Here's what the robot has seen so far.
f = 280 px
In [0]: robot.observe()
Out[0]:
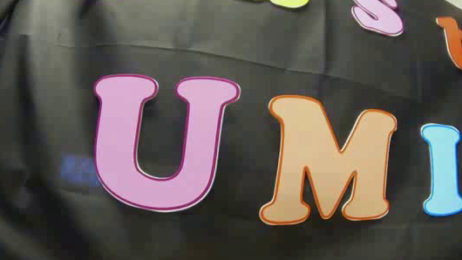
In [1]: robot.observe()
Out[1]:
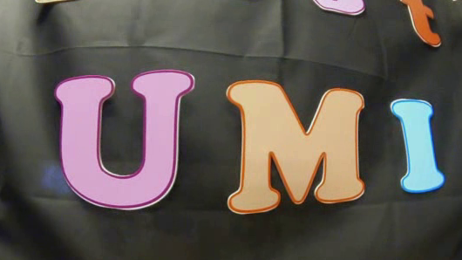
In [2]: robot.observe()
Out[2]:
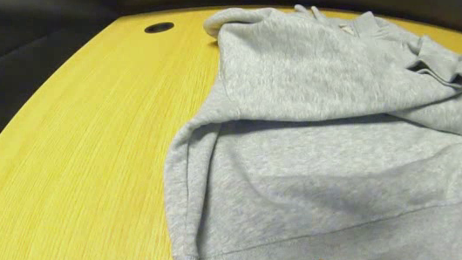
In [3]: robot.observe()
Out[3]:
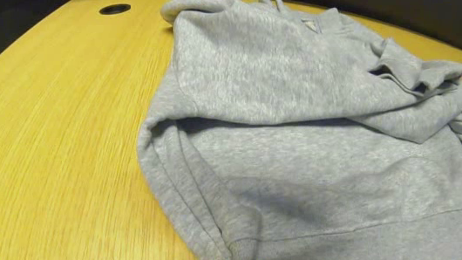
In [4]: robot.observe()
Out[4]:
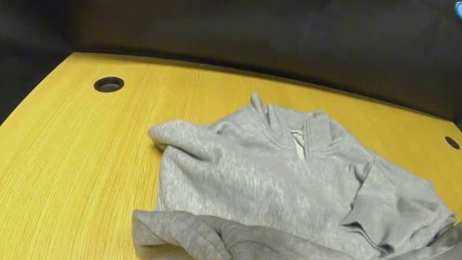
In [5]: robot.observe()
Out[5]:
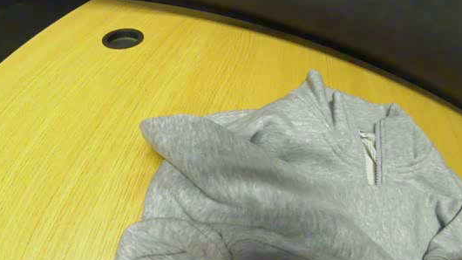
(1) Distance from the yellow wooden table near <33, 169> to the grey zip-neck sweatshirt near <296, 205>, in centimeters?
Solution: 20.4 centimetres
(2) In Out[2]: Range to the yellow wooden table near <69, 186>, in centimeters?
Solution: 18.6 centimetres
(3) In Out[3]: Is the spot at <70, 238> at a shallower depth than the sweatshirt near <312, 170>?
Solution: Yes
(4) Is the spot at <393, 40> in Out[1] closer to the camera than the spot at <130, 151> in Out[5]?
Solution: No
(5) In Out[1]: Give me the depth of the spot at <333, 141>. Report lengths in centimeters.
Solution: 58.2 centimetres
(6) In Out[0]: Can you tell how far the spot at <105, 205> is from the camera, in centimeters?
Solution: 53.1 centimetres
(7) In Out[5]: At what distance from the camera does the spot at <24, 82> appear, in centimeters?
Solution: 24.2 centimetres
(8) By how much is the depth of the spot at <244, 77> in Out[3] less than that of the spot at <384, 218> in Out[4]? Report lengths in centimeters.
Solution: 4.5 centimetres
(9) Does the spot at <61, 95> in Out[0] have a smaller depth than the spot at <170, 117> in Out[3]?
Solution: No
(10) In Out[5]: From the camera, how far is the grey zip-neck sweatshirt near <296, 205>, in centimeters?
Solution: 17.7 centimetres
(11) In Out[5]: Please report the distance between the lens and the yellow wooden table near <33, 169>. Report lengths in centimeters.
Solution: 18.1 centimetres
